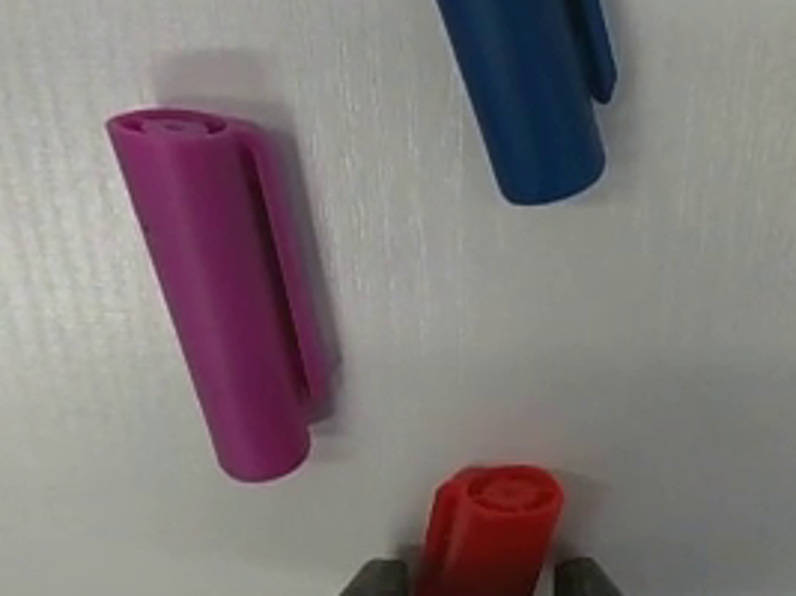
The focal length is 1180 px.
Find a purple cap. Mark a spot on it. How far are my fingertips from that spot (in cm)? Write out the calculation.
Where the fingertips would meet: pixel (478, 584), depth ~ 15.0 cm
Purple cap: pixel (222, 293), depth ~ 12.0 cm
Ahead = object depth - fingertip depth = 12.0 - 15.0 = -3.0 cm
Right of the fingertips ~ -2.6 cm
Down from the fingertips ~ -3.3 cm
Distance = sqrt(ahead**2 + right**2 + down**2) = sqrt((-3.0)**2 + (-2.6)**2 + (-3.3)**2) = 5.2 cm
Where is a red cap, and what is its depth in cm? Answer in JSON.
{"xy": [484, 579], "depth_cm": 13.9}
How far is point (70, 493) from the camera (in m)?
0.147
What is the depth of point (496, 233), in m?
0.123
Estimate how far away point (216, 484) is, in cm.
14.4
